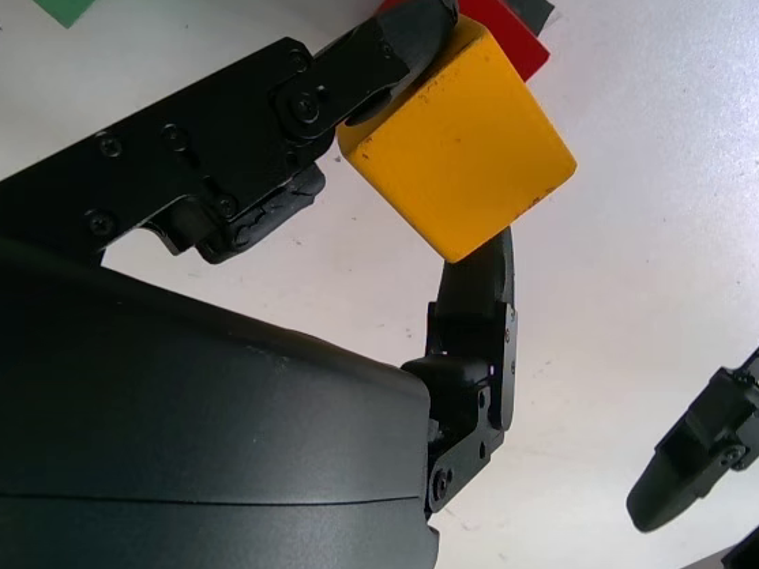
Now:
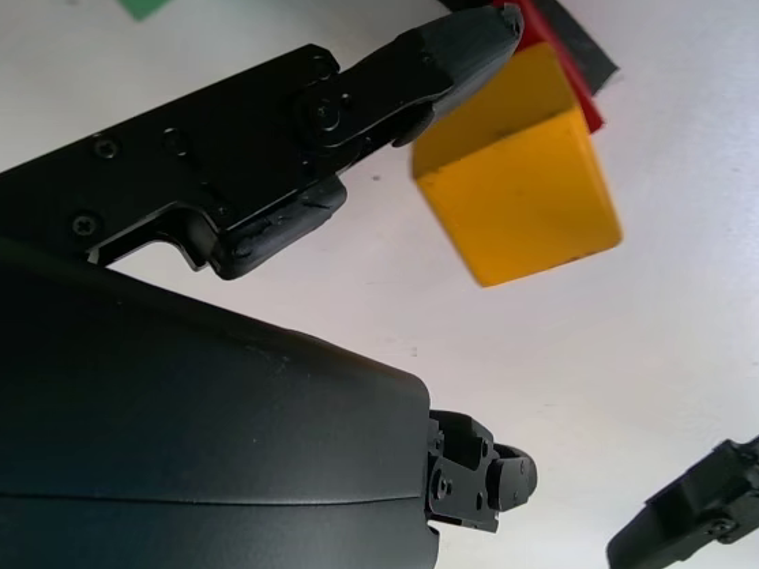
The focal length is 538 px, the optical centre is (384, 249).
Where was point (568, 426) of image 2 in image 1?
[573, 380]
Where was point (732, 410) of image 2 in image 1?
[725, 333]
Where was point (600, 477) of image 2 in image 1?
[612, 426]
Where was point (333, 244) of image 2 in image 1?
[307, 236]
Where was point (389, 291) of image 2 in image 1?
[371, 275]
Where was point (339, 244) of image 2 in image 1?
[314, 235]
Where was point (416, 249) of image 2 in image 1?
[391, 227]
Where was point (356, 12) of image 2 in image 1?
out of view
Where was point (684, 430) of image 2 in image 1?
[684, 363]
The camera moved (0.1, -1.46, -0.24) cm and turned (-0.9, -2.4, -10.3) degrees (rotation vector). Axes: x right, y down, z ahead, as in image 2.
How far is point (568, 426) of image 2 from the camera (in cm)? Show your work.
Match in image 1: (573, 380)
Lens distortion: small
Corrected for the turn = (573, 380) rotated by (0.9, 2.4, 10.3) degrees = (572, 407)
Shift in y = 407 − 426 = -19 px
Pixels from centre = 407 − 249 = 158 px
Depth = (focal length × move down − pixels from centre × move ahead) ÷ shift = (538 × (-1.46) − 158 × (-0.24)) ÷ (-19) = (-785.48 − (-37.92)) ÷ (-19) = -747.56 ÷ (-19) = 39.3 cm
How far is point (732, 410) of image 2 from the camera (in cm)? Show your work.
Match in image 1: (725, 333)
Lens distortion: small
Corrected for the turn = (725, 333) rotated by (0.9, 2.4, 10.3) degrees = (736, 390)
Shift in y = 390 − 410 = -20 px
Pixels from centre = 390 − 249 = 141 px
Depth = (focal length × move down − pixels from centre × move ahead) ÷ shift = (538 × (-1.46) − 141 × (-0.24)) ÷ (-20) = (-785.48 − (-33.84)) ÷ (-20) = -751.64 ÷ (-20) = 37.6 cm
